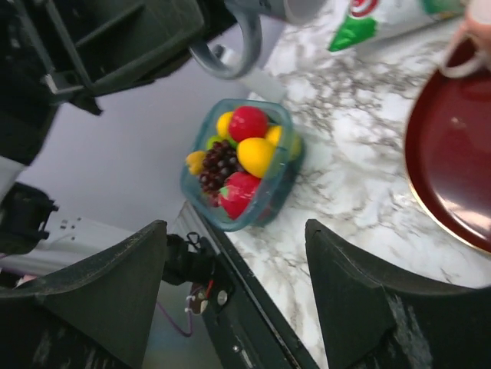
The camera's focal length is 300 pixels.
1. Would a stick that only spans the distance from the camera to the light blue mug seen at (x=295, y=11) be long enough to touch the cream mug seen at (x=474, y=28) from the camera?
no
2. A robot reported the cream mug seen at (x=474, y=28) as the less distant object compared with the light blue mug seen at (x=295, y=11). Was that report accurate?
no
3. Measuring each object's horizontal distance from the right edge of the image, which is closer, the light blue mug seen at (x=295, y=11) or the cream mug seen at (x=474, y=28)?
the cream mug
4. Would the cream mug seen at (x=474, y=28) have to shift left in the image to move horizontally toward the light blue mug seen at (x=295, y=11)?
yes
